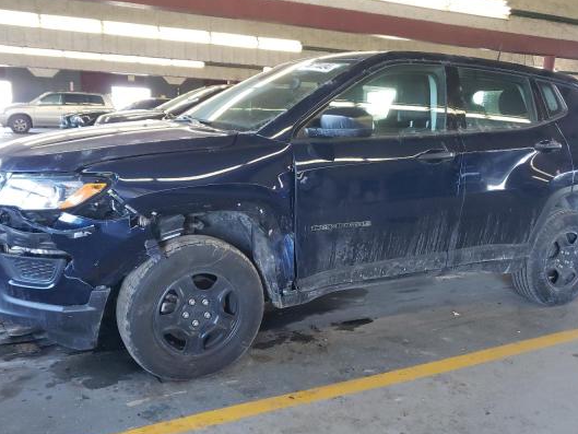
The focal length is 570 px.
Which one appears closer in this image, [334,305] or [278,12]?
[334,305]

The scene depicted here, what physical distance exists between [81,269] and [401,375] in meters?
1.80

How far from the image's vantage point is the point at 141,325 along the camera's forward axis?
2.88 metres

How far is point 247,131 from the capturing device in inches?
125

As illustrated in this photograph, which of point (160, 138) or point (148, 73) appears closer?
point (160, 138)

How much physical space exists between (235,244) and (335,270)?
613 mm

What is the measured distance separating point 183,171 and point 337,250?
40.0 inches

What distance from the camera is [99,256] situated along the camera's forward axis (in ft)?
8.99

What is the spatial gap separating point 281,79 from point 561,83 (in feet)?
7.26

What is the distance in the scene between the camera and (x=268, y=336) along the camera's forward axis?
12.1 feet

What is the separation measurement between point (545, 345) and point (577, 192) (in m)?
1.29

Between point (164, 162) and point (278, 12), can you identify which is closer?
point (164, 162)

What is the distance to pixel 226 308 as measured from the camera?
3.15m

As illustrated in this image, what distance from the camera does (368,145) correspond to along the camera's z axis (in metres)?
3.32

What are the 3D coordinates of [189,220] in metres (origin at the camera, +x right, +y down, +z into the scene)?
(-0.53, 0.02, 3.01)

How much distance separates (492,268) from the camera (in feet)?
13.1

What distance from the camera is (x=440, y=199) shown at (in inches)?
140

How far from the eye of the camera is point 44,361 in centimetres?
325

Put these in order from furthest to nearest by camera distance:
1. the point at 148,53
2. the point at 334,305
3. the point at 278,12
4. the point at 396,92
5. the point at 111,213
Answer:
the point at 148,53
the point at 278,12
the point at 334,305
the point at 396,92
the point at 111,213

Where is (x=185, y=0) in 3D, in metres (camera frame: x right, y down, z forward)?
(-2.04, -4.24, 11.13)

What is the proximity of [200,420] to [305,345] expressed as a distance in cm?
102

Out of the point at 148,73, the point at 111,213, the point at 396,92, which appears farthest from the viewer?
the point at 148,73

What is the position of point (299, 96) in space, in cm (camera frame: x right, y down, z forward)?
(6, -71, 333)
